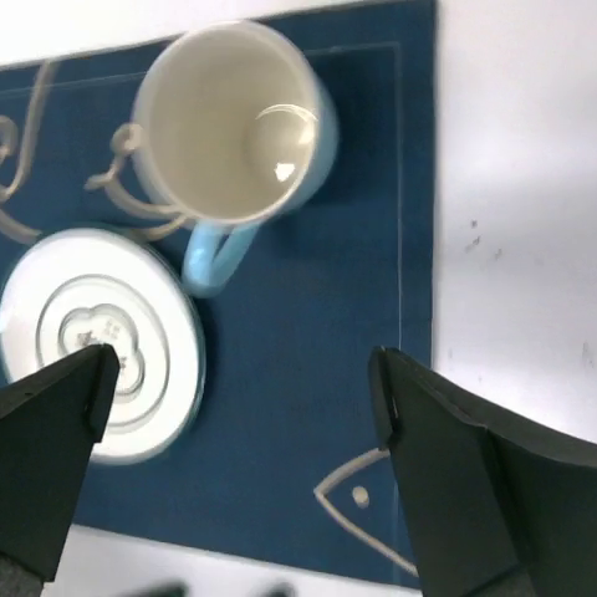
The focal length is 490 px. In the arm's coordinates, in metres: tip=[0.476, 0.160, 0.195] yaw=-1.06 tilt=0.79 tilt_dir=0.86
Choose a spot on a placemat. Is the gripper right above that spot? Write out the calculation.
Placemat: pixel (277, 475)
Where the gripper would land: (341, 291)
Offset right in the picture ≈ -0.042 m
Offset up in the picture ≈ -0.134 m
Picture right, in the arm's axes = (cos(yaw), sin(yaw)) = (cos(-1.06), sin(-1.06)) = (0.489, -0.872)
Picture up, in the arm's axes = (-sin(yaw), cos(yaw)) = (0.872, 0.489)
Move = offset right × picture right + offset up × picture up = -0.042 × (0.489, -0.872) + (-0.134) × (0.872, 0.489) = (-0.137, -0.029) m
New position = tip + move = (0.476, 0.160) + (-0.137, -0.029) = (0.339, 0.131) m
Length of the move = √((-0.137)² + (-0.029)²) = 0.140 m
Lined up (within 0.02 m)? 0.140 ≥ 0.02, so no
